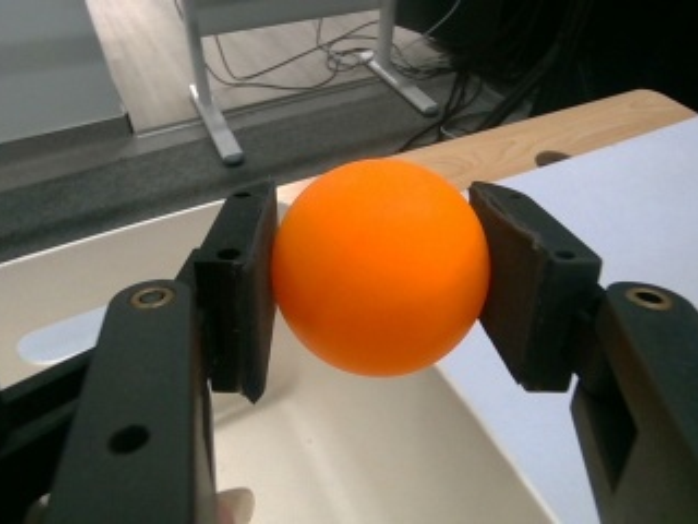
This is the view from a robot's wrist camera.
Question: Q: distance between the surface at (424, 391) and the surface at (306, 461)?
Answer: About 0.13 meters.

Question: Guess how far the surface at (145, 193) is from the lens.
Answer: About 1.48 meters.

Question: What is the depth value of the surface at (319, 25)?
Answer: About 2.46 meters.

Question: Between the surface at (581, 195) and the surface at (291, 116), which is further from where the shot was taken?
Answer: The surface at (291, 116).

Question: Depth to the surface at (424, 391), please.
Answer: About 0.16 meters.

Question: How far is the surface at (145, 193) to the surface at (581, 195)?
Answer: About 1.36 meters.

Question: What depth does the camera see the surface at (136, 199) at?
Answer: About 1.46 meters.

